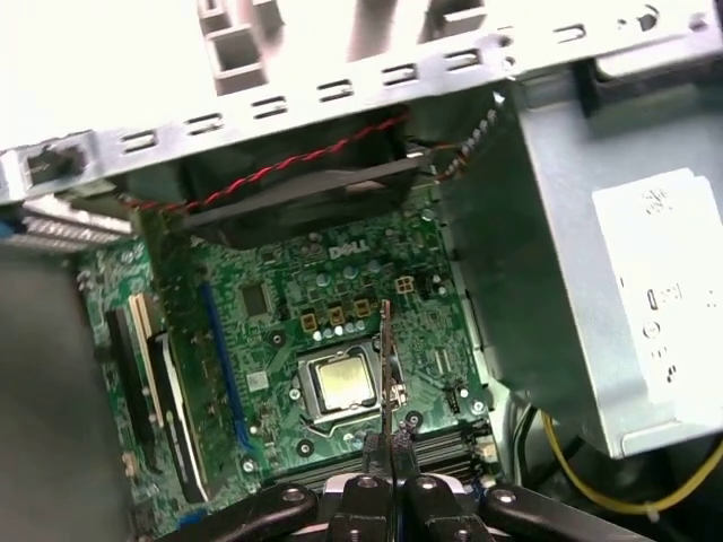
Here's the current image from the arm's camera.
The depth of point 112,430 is 29 centimeters.
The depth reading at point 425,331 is 30 centimeters.
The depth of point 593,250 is 16 centimeters.
